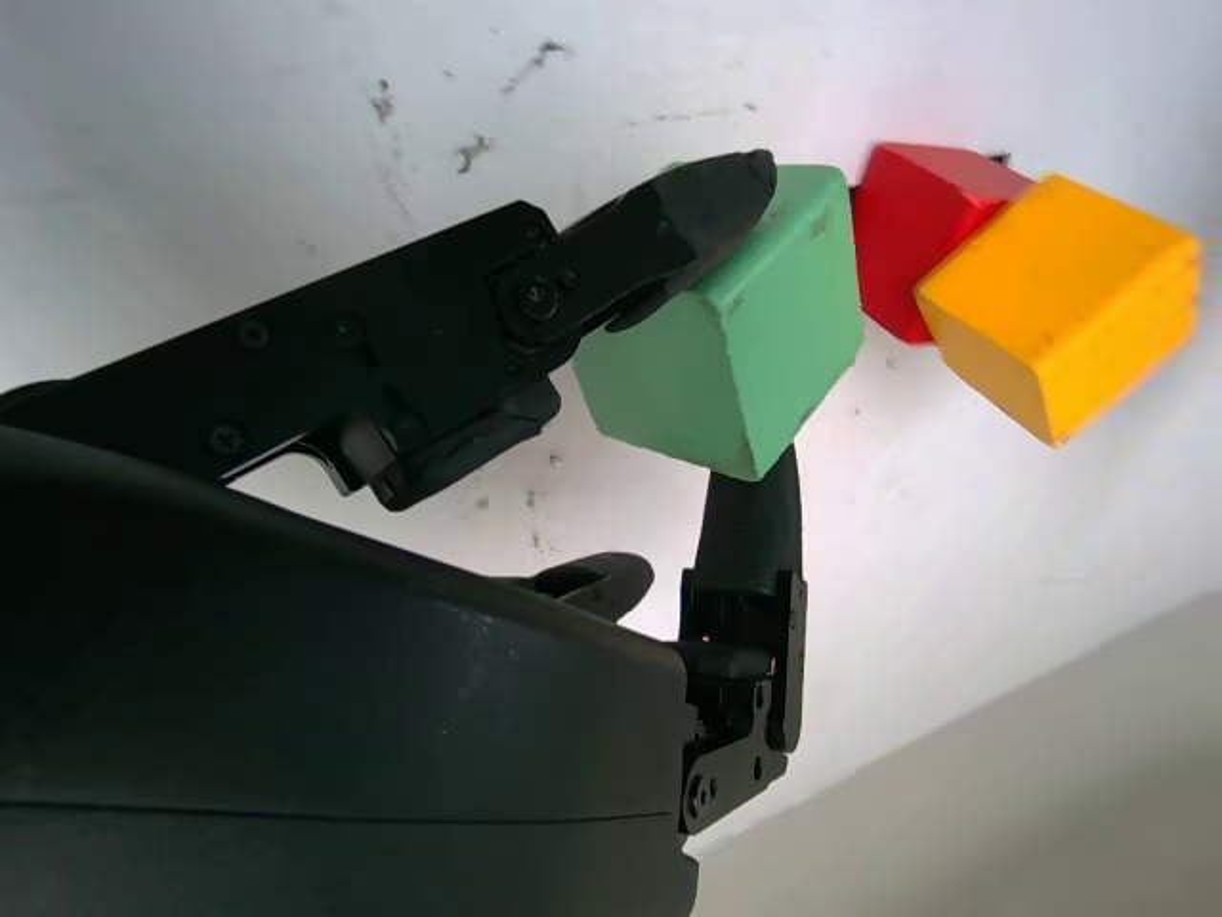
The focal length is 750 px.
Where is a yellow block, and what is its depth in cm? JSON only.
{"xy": [1058, 306], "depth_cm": 18.8}
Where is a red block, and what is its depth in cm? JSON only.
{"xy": [923, 199], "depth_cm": 22.0}
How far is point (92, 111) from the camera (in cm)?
15.1
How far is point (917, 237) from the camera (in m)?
0.223
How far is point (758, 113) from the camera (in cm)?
21.2
